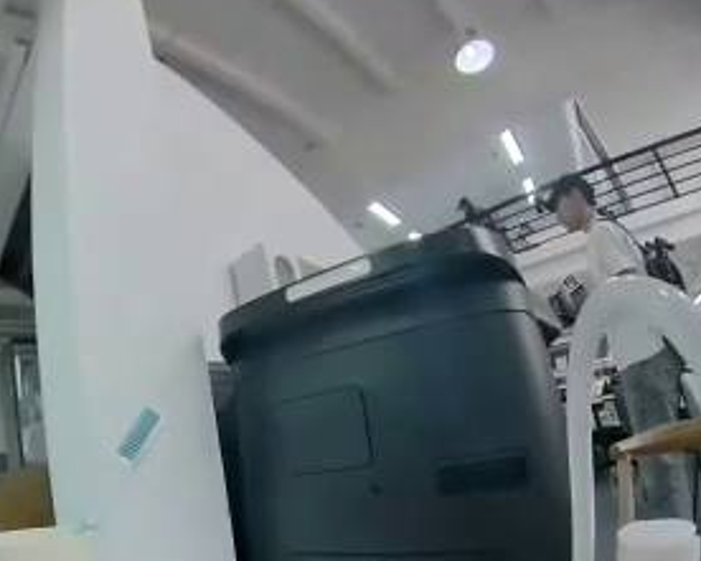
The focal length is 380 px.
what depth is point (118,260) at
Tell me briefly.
Approximately 55.0 cm.
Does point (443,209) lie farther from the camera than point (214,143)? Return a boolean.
true
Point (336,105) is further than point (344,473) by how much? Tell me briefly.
Approximately 523.7 cm.
